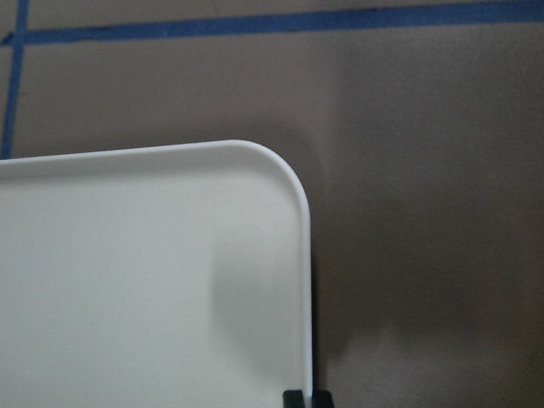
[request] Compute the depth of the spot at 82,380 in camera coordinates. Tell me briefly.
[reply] Looks like 20 cm.
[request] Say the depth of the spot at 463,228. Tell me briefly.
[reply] 18 cm, roughly.
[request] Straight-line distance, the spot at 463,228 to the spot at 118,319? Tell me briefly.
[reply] Straight line: 18 cm.
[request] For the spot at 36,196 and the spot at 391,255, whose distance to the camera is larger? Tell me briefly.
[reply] The spot at 36,196 lies farther out.
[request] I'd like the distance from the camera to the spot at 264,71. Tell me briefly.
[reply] It's roughly 21 cm from the lens.
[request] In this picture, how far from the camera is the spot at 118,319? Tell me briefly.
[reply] About 20 cm.
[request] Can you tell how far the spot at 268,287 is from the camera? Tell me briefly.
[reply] 18 cm or so.
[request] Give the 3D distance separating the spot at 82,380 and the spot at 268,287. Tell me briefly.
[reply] Estimated: 11 cm.
